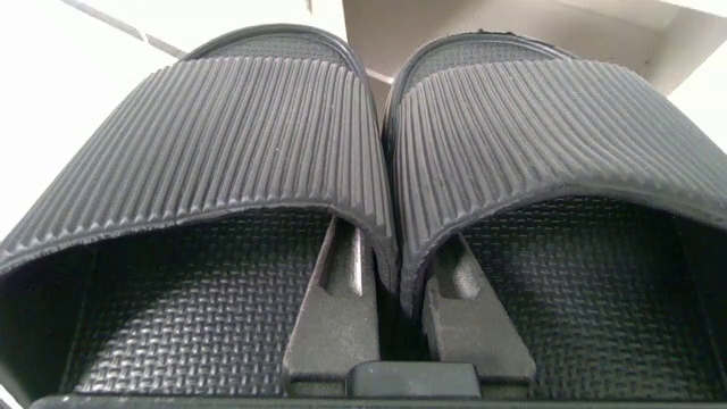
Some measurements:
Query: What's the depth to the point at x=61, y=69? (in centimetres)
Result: 145.9 cm
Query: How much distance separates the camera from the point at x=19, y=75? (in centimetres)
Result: 146.4 cm
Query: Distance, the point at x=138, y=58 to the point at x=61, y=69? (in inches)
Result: 12.6 in
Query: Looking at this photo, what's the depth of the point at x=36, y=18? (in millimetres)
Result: 1583 mm
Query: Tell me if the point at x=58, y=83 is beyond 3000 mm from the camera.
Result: no
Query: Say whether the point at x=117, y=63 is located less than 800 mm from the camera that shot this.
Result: no
